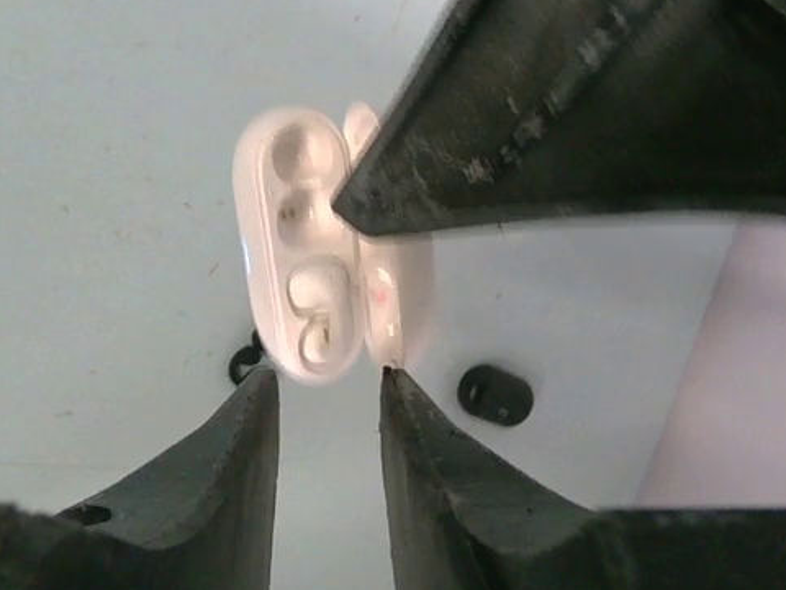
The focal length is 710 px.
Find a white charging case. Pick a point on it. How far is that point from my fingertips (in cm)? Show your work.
Where the fingertips would meet: at (329, 381), depth ≈ 14.9 cm
White charging case: at (338, 284), depth ≈ 16.6 cm
Forward = object depth − fingertip depth = 16.6 − 14.9 = 1.7 cm
Right of the fingertips ≈ 0.2 cm
Down from the fingertips ≈ -2.1 cm
Straight-line distance = √(forward² + right² + down²) = √(1.7² + 0.2² + (-2.1)²) = 2.7 cm
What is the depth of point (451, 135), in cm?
13.5
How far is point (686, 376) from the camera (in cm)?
62.9
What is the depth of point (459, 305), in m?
0.484
